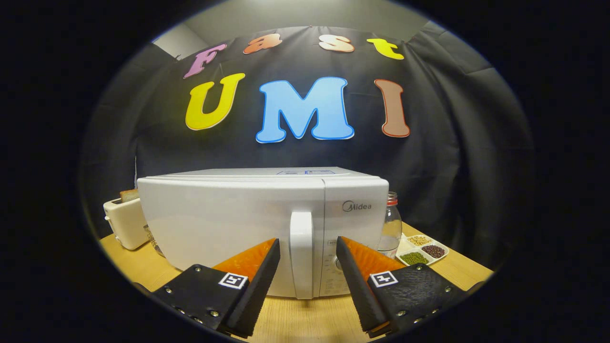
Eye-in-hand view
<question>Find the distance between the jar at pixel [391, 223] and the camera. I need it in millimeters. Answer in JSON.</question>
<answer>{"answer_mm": 190}</answer>
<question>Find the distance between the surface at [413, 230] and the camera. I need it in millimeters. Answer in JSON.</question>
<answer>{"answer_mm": 414}</answer>
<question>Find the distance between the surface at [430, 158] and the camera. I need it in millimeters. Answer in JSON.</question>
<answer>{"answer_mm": 497}</answer>
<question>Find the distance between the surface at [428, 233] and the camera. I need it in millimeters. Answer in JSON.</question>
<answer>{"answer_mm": 536}</answer>
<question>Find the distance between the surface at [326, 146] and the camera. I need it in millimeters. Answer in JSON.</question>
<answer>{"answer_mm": 494}</answer>
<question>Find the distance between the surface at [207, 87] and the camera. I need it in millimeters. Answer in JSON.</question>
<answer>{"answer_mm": 483}</answer>
